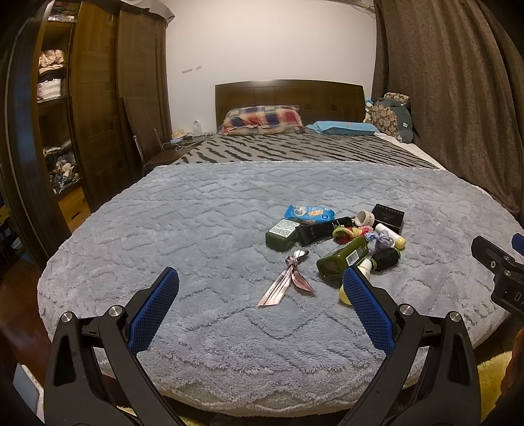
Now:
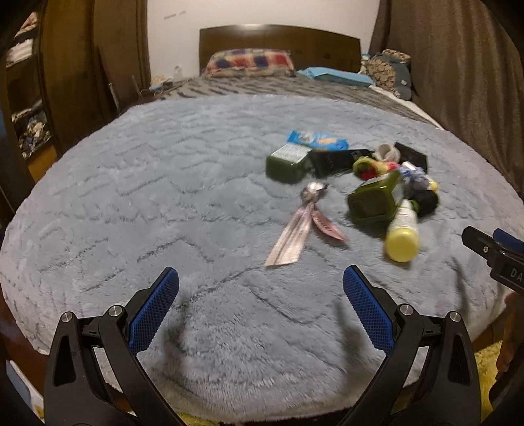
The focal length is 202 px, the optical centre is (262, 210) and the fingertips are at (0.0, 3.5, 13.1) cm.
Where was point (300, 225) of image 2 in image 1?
[282, 281]
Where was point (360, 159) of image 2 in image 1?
[337, 228]
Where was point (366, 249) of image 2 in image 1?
[328, 297]
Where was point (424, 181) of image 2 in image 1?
[388, 241]
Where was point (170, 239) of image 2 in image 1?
[201, 288]
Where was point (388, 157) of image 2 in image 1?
[364, 221]
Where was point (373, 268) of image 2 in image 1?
[330, 309]
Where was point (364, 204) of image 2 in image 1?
[327, 267]
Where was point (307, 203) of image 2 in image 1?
[289, 267]
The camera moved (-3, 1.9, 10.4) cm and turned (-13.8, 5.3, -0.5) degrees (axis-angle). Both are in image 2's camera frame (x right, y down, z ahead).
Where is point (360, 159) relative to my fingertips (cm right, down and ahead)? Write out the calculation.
Match in image 1: (337, 228)
Lens distortion: too large to triangulate
Depth by eye ~ 23.7 cm
Right of the camera ~ 12.9 cm
Down from the camera ~ -6.8 cm
From the fingertips = (right, down, depth) - fingertips = (12.9, -6.8, 23.7) - (0.0, 3.5, 13.1) = (12.9, -10.3, 10.6) cm
Would closing now pinch that exact spot? no
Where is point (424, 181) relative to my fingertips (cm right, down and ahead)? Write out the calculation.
Match in image 1: (388, 241)
Lens distortion: too large to triangulate
Depth by eye ~ 18.7 cm
Right of the camera ~ 20.0 cm
Down from the camera ~ -3.6 cm
From the fingertips = (right, down, depth) - fingertips = (20.0, -3.6, 18.7) - (0.0, 3.5, 13.1) = (20.0, -7.1, 5.6) cm
Would closing now pinch that exact spot? no
